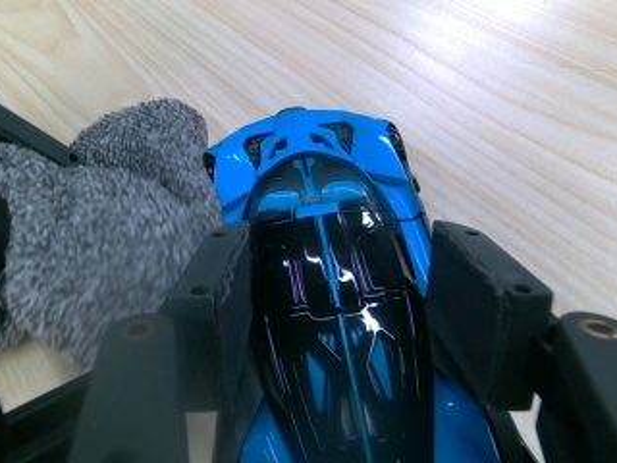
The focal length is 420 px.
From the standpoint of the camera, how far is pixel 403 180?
0.111m

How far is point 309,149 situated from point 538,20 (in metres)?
0.158

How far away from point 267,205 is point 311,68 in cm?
11.5

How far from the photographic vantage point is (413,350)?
80mm

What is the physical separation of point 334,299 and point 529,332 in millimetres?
34

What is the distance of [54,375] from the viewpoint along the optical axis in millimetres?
127

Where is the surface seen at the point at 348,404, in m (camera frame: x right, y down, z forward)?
(0.007, 0.031, 0.074)

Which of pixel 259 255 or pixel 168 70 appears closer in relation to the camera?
pixel 259 255

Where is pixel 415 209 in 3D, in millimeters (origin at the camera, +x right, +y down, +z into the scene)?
(26, -5, 104)

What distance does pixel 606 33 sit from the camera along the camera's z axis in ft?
0.642

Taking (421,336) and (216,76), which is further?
(216,76)

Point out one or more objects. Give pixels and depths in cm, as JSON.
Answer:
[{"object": "wooden table", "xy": [571, 116], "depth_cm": 17.0}]

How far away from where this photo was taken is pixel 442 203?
0.152 meters

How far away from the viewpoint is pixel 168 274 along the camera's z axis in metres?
0.106

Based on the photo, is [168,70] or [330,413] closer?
[330,413]

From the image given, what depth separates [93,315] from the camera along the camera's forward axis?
0.320 ft

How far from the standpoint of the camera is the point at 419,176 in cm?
15.9

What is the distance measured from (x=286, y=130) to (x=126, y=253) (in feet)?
0.216
